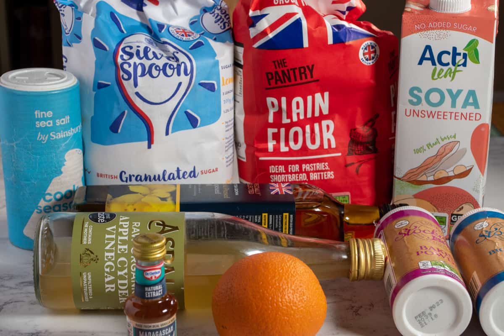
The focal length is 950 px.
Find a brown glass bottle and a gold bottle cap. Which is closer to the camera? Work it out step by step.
Brown glass bottle: pixel (305, 206), depth ≈ 76.5 cm
Gold bottle cap: pixel (366, 259), depth ≈ 69.2 cm
Compare the depths: 69.2 < 76.5
Closer: gold bottle cap
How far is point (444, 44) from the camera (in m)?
0.766
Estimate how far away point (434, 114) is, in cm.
78.4
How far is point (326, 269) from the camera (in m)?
0.716
